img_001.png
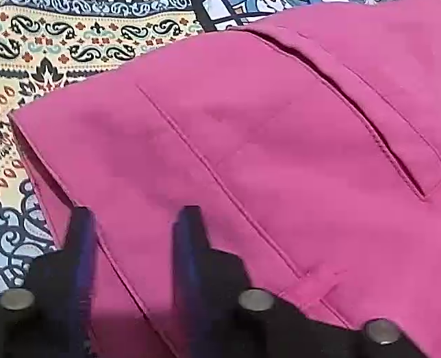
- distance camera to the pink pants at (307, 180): 14.9 centimetres
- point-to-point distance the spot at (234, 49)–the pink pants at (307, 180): 6.1 centimetres
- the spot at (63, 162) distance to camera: 12.5 centimetres
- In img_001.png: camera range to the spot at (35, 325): 7.3 centimetres
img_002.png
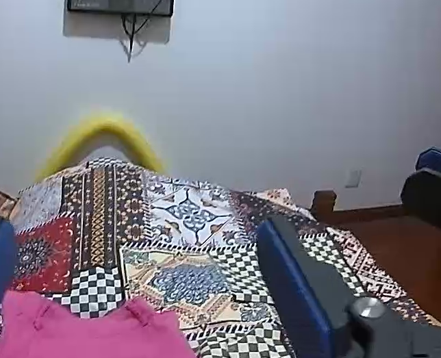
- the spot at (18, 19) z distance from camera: 137.5 centimetres
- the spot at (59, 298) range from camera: 64.2 centimetres
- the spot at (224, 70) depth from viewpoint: 171.0 centimetres
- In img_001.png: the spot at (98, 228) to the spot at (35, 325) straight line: 5.0 centimetres
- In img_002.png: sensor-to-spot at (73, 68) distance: 151.9 centimetres
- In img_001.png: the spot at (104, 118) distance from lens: 13.3 centimetres
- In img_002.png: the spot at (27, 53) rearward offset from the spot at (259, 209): 45.9 centimetres
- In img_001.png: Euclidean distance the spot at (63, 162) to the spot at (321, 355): 9.5 centimetres
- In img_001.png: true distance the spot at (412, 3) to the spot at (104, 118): 25.5 centimetres
